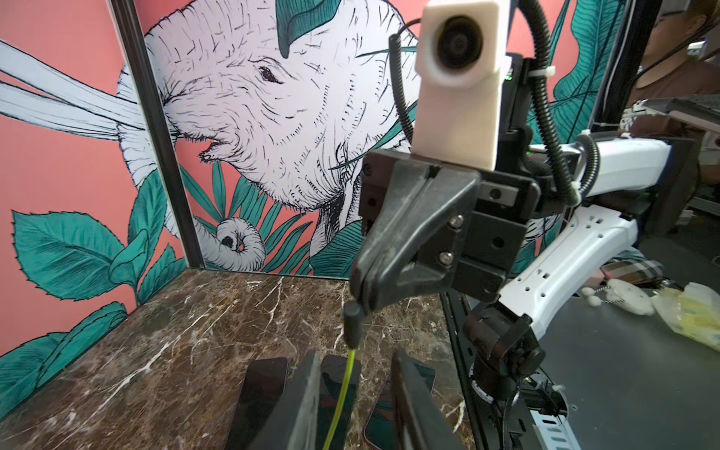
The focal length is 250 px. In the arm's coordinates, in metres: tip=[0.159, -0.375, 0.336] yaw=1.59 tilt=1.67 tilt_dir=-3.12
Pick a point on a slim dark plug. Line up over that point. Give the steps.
Slim dark plug: pixel (352, 323)
Spot straight below the gripper: below the image
Error right in the image ≈ -0.001 m
Error up in the image ≈ 0.005 m
Image right, in the arm's axes = (cos(yaw), sin(yaw)) = (cos(1.59), sin(1.59)) = (-0.019, 1.000)
Image up, in the arm's axes = (-sin(yaw), cos(yaw)) = (-1.000, -0.019)
Move = error right × image right + error up × image up = -0.001 × (-0.019, 1.000) + 0.005 × (-1.000, -0.019) = (-0.005, -0.001) m
Target = tip + move = (0.159, -0.375) + (-0.005, -0.001) = (0.154, -0.376) m
Distance to move = √((-0.005)² + (-0.001)²) = 0.005 m
Lined up before the move (within 0.02 m)? 0.005 < 0.02, so yes
